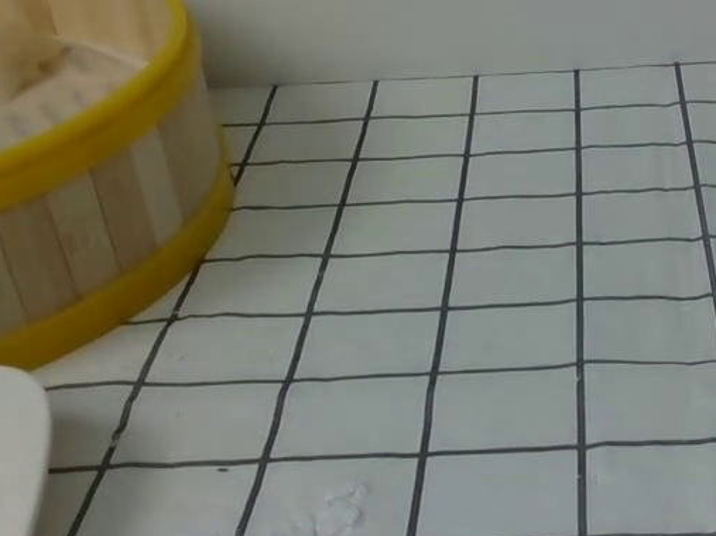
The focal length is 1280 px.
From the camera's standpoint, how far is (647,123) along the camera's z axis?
1.733 feet

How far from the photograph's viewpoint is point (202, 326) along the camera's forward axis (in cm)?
43.2

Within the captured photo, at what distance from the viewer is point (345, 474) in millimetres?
358

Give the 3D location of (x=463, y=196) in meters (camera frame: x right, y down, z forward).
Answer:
(0.040, -0.028, 0.493)

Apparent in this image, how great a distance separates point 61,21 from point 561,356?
0.30 m

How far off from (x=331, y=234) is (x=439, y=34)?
0.15m

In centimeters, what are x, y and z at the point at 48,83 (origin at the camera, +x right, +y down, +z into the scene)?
(-12.4, -7.5, 55.6)

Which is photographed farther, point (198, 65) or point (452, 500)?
point (198, 65)

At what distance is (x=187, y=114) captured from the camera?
1.533ft

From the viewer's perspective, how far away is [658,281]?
1.390ft

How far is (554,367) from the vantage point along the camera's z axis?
38.8 cm

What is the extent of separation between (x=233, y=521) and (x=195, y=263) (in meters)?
0.14

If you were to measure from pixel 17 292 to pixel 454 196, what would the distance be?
16.5cm

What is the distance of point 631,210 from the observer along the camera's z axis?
467mm

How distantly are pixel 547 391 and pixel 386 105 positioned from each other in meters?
0.23

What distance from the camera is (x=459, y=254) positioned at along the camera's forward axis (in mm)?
455

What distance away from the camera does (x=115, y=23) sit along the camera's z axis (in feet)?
1.85

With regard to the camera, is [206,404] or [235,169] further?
[235,169]

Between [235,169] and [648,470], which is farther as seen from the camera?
[235,169]

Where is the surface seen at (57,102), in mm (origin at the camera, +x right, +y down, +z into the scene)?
(-118, -66, 542)

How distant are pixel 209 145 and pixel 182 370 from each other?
0.360 feet
